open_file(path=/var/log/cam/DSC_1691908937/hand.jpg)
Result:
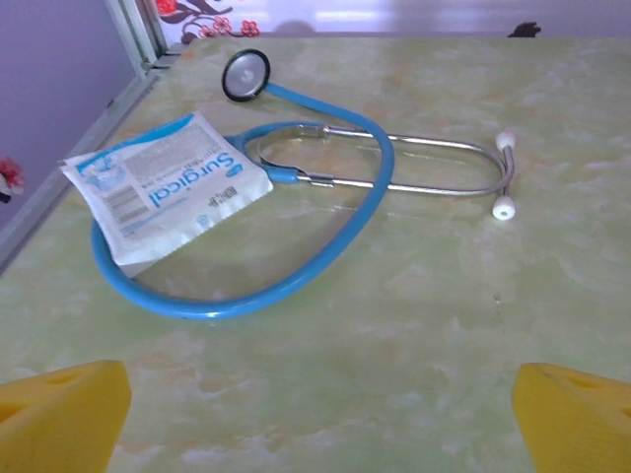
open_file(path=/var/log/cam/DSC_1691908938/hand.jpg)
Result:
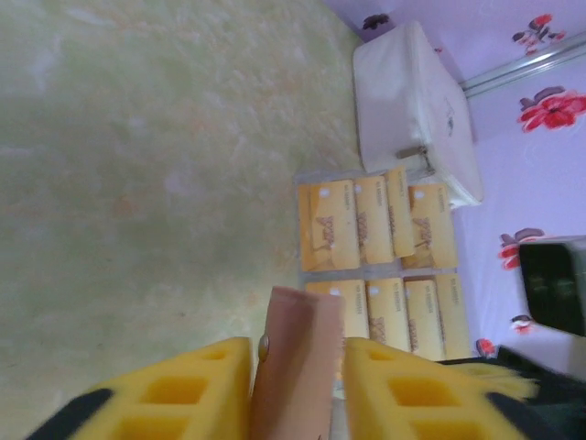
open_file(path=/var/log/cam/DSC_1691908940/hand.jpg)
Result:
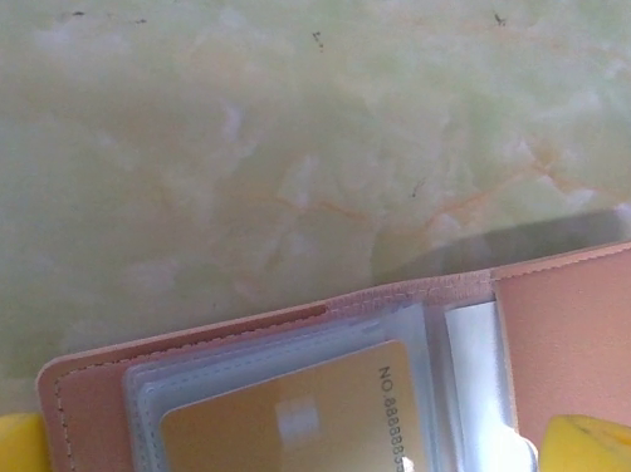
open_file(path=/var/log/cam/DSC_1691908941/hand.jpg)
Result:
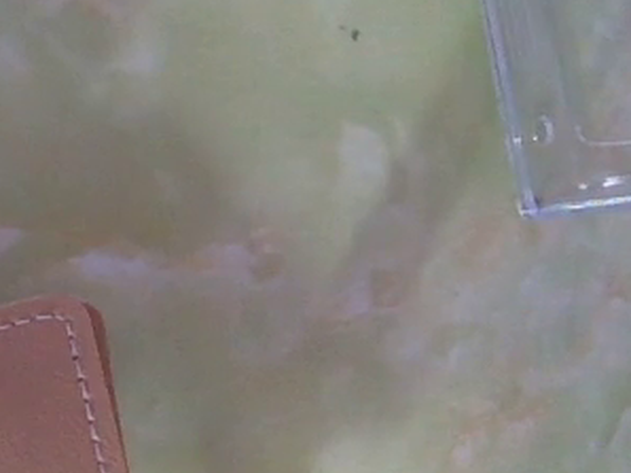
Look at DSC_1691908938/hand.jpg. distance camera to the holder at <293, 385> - 8.5 cm
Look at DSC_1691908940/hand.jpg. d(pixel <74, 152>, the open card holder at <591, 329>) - 13.0 cm
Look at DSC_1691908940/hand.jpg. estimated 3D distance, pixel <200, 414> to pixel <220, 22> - 8.1 cm
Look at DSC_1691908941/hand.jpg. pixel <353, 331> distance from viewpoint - 16.4 cm
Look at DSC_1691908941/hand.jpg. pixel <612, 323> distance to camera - 22.3 cm
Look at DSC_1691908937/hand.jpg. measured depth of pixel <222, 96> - 33.3 cm
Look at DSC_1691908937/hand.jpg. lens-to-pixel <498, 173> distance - 24.4 cm
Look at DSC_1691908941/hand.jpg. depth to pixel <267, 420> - 14.9 cm
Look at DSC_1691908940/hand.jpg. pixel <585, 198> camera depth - 14.7 cm
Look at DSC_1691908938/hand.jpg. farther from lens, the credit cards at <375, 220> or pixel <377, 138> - Pixel <377, 138>
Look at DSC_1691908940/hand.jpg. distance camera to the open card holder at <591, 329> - 13.0 cm
